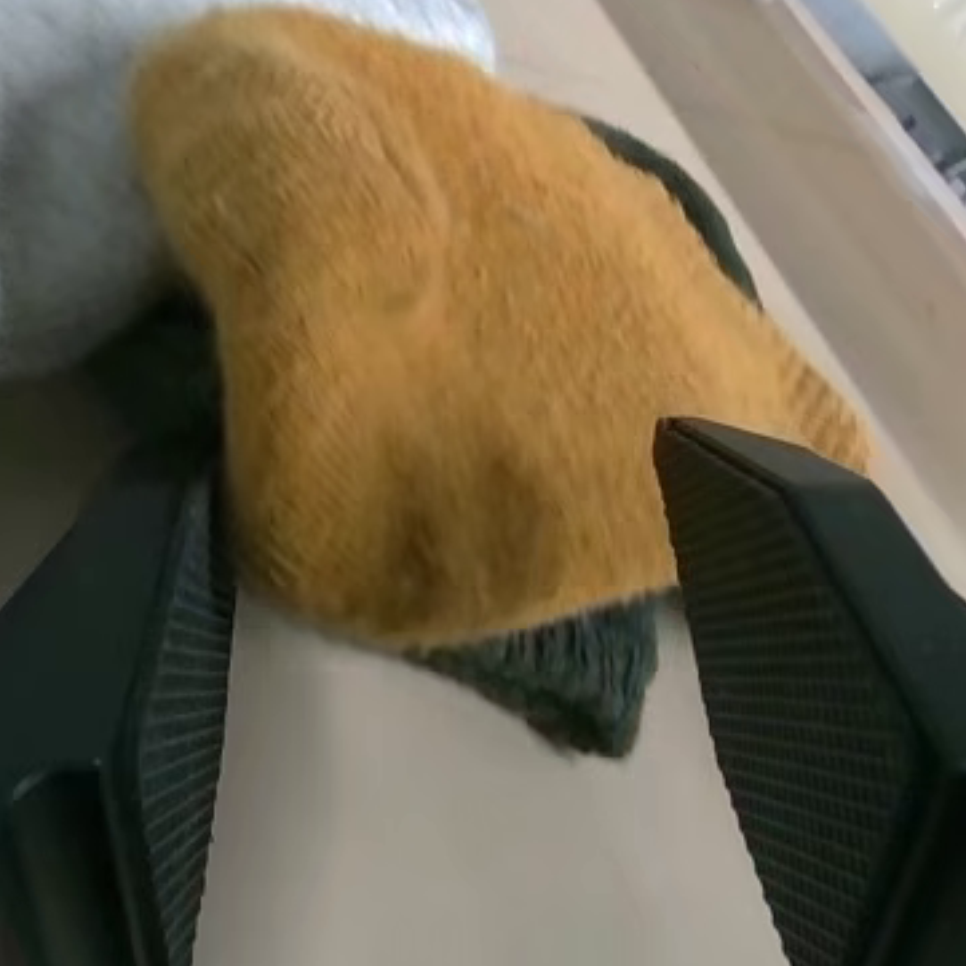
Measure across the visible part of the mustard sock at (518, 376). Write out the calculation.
Physical size ≈ 7.0 cm
Endpoints: (420, 44), (588, 614)
Size in the image = sqrt((588 - 420)^2 + (614 - 44)^2) = 594 px
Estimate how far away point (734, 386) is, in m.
0.136
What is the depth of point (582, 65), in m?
0.306
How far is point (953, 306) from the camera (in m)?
0.425
